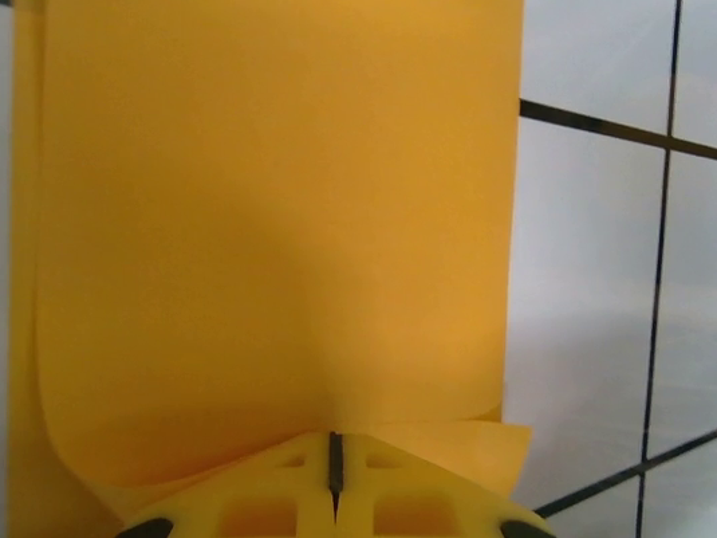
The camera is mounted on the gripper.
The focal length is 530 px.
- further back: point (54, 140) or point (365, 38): point (365, 38)
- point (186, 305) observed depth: 7.8 cm
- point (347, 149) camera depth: 9.3 cm
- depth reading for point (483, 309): 11.8 cm
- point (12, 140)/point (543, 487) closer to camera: point (12, 140)
